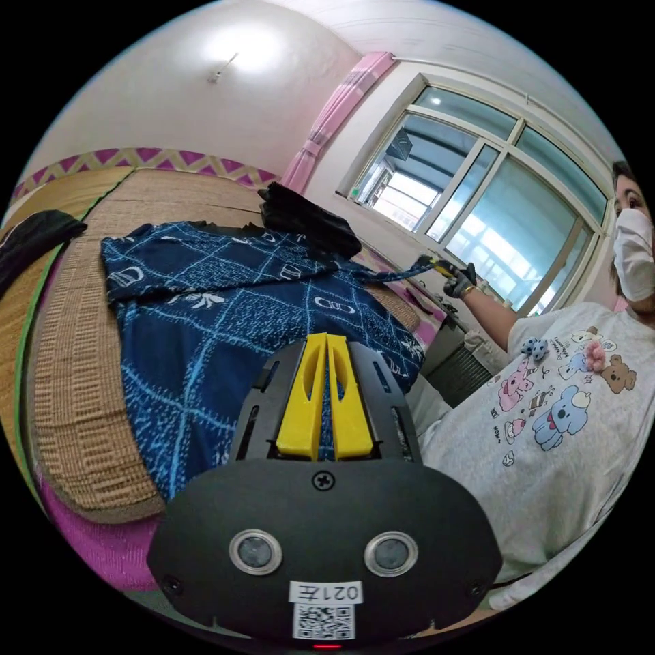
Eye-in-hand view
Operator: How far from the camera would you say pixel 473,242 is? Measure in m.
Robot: 1.027 m
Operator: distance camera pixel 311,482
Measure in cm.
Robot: 4.5 cm
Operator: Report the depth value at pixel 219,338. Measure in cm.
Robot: 18.8 cm
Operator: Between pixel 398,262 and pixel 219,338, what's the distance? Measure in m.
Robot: 1.256 m
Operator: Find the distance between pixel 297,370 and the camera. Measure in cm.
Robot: 9.4 cm
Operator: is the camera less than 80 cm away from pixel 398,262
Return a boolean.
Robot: false
